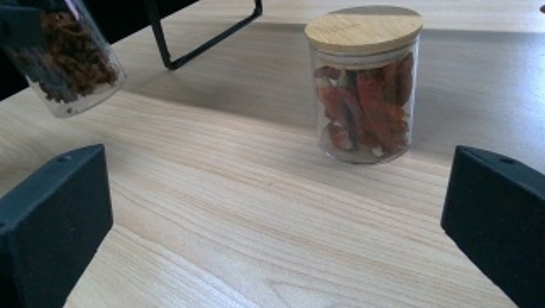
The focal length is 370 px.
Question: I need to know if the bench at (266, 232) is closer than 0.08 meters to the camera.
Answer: No.

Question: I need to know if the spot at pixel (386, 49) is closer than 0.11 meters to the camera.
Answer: No.

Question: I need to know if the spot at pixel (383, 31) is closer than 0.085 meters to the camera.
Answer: No.

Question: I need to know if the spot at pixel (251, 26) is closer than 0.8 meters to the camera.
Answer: Yes.

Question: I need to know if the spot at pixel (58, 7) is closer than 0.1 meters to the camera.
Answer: No.

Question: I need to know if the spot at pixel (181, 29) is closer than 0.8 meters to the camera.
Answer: Yes.

